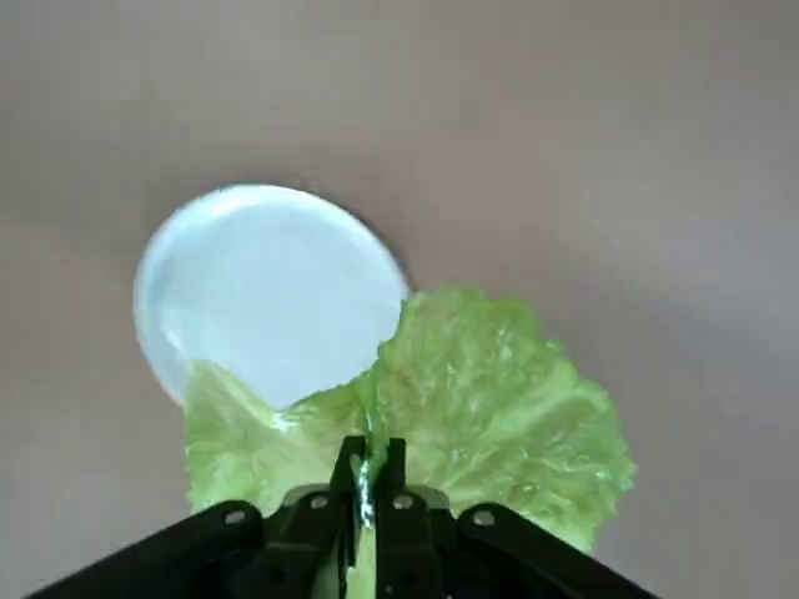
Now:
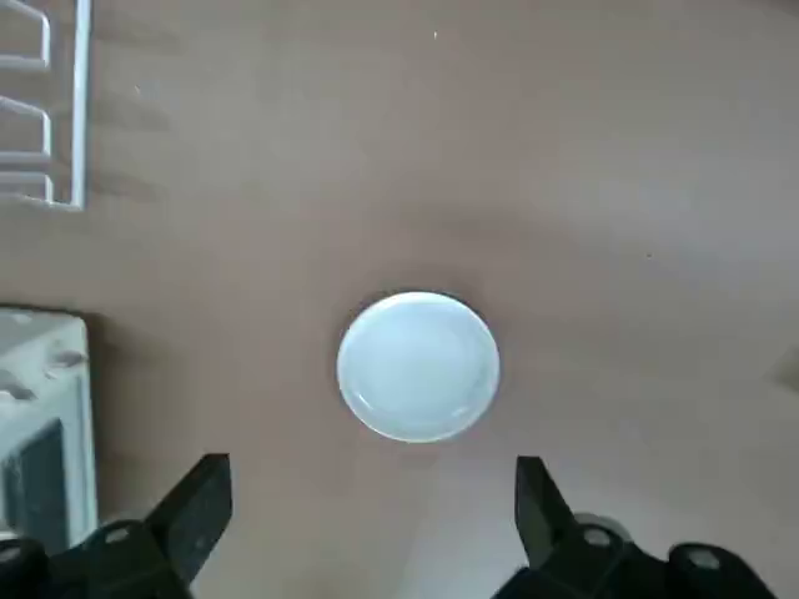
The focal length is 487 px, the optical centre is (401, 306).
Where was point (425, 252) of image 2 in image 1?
[324, 122]
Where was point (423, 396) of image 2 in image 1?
[266, 364]
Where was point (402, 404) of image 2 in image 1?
[229, 368]
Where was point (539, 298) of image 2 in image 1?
[496, 262]
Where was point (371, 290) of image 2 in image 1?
[220, 162]
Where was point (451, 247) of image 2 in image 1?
[370, 127]
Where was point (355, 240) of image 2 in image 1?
[209, 63]
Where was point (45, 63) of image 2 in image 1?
out of view
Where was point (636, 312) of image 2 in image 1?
[644, 333]
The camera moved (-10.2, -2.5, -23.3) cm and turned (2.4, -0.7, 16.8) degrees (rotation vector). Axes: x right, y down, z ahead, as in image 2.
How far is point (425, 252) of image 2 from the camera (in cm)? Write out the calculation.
Match in image 1: (324, 122)
Lens distortion: small
Corrected for the turn = (324, 122) rotated by (-2.4, 0.7, -16.8) degrees = (285, 174)
Disparity in x = 285 - 425 = -140 px
Pixels from centre = 285 - 401 = -116 px
Depth = (focal length * move right - pixels from centre * move ahead) / disparity = (487 * (-10.2) - (-116) * (-23.3)) / (-140) = (-4967.4 - 2702.8) / (-140) = -7670.2 / (-140) = 54.8 cm
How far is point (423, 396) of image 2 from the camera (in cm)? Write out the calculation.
Match in image 1: (266, 364)
Lens distortion: small
Corrected for the turn = (266, 364) rotated by (-2.4, 0.7, -16.8) degrees = (297, 420)
Disparity in x = 297 - 423 = -126 px
Pixels from centre = 297 - 401 = -104 px
Depth = (focal length * move right - pixels from centre * move ahead) / disparity = (487 * (-10.2) - (-104) * (-23.3)) / (-126) = (-4967.4 - 2423.2) / (-126) = -7390.6 / (-126) = 58.7 cm
